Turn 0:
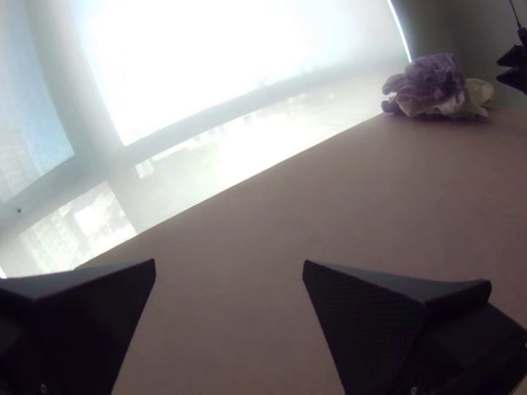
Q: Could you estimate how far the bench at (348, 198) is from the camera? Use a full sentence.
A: Looking through the camera, the bench at (348, 198) is about 35.9 cm away.
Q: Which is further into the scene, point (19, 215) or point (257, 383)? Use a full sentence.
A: Of point (19, 215) and point (257, 383), the one with the larger depth is point (19, 215).
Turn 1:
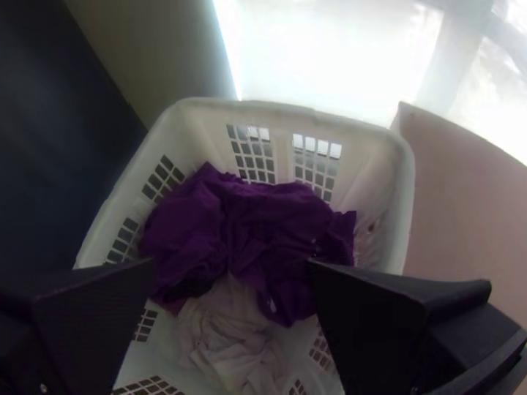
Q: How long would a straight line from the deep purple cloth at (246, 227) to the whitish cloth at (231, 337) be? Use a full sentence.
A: The 3D distance between the deep purple cloth at (246, 227) and the whitish cloth at (231, 337) comes to 22.8 cm.
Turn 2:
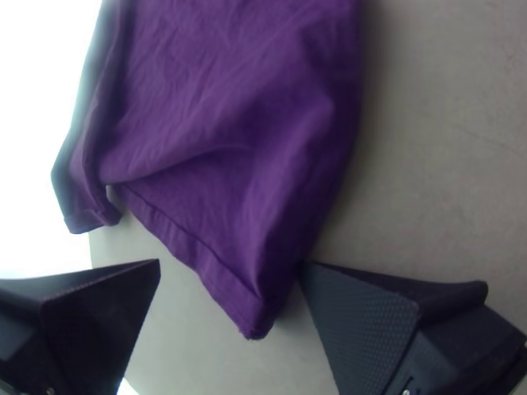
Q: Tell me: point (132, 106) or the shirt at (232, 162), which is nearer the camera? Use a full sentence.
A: In the depth comparison of point (132, 106) and the shirt at (232, 162), the closer one is the shirt at (232, 162).
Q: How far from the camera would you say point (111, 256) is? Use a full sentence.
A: The distance from the camera to point (111, 256) is 26.5 cm.
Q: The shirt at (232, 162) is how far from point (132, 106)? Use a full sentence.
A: The actual distance between point (132, 106) and the shirt at (232, 162) is close to 15.4 cm.
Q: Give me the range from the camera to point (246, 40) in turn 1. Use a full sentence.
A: From where the picture was taken, point (246, 40) in turn 1 is about 53.1 cm away.
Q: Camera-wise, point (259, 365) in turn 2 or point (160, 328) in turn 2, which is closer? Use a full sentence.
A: Between point (259, 365) in turn 2 and point (160, 328) in turn 2, the lens is nearest to point (259, 365) in turn 2.
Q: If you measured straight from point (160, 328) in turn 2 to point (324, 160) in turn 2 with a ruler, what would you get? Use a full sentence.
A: The straight-line distance between point (160, 328) in turn 2 and point (324, 160) in turn 2 is 21.2 cm.
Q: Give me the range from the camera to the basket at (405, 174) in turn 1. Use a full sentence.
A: The range from the camera to the basket at (405, 174) in turn 1 is 29.3 cm.
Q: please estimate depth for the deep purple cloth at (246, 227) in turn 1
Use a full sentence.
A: From the lens, the deep purple cloth at (246, 227) in turn 1 is about 42.6 cm away.
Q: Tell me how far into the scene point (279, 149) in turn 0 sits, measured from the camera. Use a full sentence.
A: Point (279, 149) in turn 0 appears at a camera distance of 77.2 cm.
